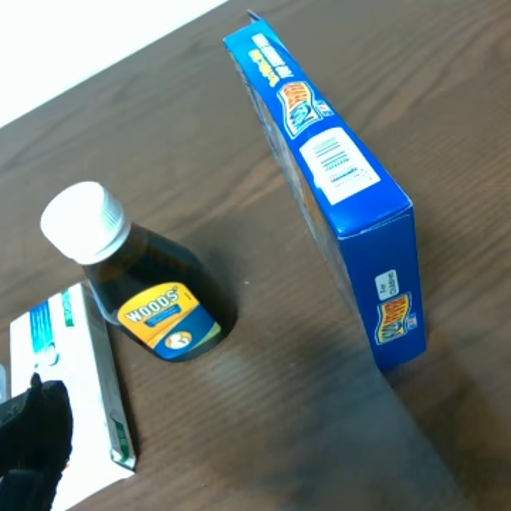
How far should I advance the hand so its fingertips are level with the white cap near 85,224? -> Around 10.0 cm.
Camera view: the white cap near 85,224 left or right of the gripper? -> Left.
